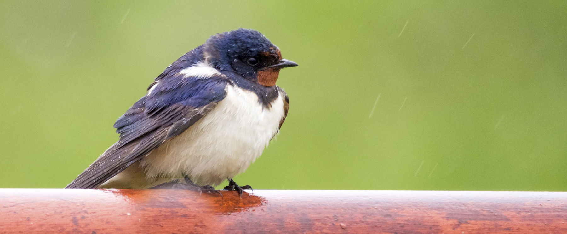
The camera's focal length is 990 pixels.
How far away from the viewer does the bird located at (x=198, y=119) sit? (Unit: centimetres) Around 50.8 centimetres.
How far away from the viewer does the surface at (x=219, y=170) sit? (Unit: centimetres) Around 51.3 centimetres.
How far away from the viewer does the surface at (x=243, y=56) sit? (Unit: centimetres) Around 52.8 centimetres.
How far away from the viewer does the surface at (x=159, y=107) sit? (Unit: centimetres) Around 52.8 centimetres.
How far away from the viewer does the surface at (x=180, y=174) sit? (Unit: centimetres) Around 52.3 centimetres.
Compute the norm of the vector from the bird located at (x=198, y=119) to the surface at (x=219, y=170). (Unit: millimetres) I get 29 millimetres.
